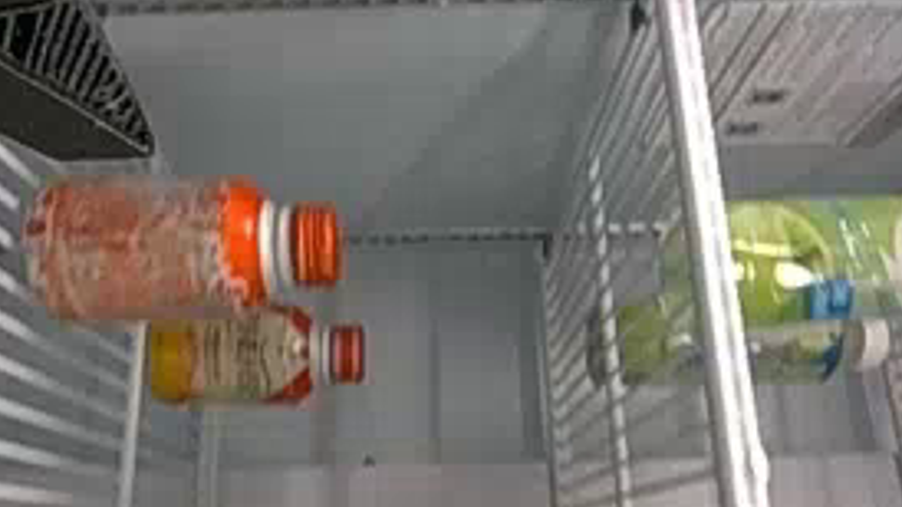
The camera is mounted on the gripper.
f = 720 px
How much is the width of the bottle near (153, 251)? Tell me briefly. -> Around 6 cm across.
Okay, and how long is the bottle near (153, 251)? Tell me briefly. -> About 13 cm.
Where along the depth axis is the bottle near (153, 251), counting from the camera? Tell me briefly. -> Depth: 30 cm.
